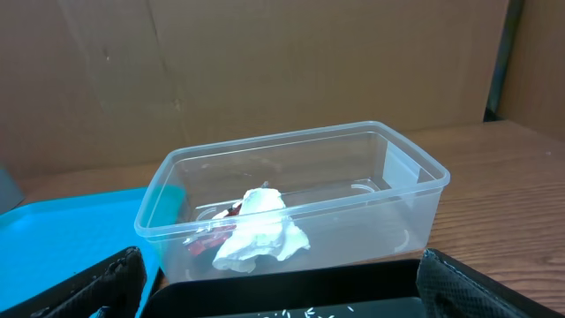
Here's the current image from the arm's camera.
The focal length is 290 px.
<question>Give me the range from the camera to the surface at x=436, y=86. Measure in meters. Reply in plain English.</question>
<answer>The camera is separated from the surface at x=436, y=86 by 0.601 meters.</answer>
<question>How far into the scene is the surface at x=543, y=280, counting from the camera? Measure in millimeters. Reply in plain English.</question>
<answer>The distance from the camera to the surface at x=543, y=280 is 280 millimeters.</answer>
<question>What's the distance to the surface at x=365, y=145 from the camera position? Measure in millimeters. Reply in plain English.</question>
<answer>The camera sees the surface at x=365, y=145 at a depth of 441 millimeters.</answer>
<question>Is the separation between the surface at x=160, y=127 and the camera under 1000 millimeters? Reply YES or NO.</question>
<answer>YES.</answer>
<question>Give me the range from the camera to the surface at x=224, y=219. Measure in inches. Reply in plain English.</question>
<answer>From where the picture was taken, the surface at x=224, y=219 is about 10.4 inches away.</answer>
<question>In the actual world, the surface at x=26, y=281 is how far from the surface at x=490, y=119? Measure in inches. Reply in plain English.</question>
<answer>The segment joining the surface at x=26, y=281 and the surface at x=490, y=119 has a length of 34.7 inches.</answer>
